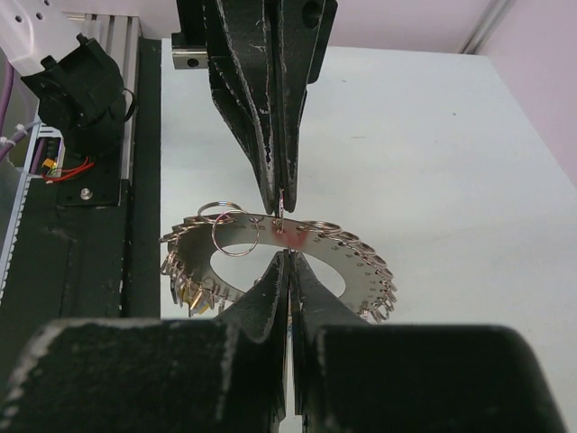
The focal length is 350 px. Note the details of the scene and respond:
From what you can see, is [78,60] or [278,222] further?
[78,60]

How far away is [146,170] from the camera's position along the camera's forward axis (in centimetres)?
49.3

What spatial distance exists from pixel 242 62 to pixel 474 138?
24.40 inches

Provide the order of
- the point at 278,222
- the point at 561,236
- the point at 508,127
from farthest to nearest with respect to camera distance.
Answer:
the point at 508,127 → the point at 561,236 → the point at 278,222

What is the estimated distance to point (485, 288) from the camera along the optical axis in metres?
0.491

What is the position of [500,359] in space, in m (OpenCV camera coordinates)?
(0.019, 0.013, 0.032)

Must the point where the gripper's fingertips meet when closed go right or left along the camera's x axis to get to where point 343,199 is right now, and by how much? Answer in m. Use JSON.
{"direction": "right", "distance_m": 0.076}

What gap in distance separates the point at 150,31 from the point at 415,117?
52.2 cm

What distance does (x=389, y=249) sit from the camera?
19.46 inches

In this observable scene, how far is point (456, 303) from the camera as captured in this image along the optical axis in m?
0.472

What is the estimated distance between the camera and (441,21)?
2.476 ft

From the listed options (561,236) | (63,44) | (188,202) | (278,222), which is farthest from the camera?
(561,236)

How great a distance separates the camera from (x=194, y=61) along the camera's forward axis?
19.0cm

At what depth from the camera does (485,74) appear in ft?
2.458

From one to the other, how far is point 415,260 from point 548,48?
50.3 centimetres

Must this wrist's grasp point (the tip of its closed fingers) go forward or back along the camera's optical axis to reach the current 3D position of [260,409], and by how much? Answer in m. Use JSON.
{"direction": "back", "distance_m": 0.090}

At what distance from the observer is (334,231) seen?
0.185 meters

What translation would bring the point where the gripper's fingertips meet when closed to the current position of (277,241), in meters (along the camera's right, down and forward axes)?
(-0.007, -0.005, 0.036)

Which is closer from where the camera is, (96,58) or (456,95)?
(96,58)

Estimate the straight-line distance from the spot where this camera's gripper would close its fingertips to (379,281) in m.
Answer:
0.080

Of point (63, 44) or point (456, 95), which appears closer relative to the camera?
point (63, 44)

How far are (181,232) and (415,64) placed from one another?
0.694m

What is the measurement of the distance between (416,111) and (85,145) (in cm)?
54.6

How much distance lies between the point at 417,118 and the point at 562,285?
1.155 ft

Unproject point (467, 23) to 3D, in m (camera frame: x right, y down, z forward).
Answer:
(0.386, -0.431, 0.769)

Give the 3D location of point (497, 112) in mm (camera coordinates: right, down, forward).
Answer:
(405, -210, 691)

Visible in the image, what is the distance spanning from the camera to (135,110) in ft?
1.763
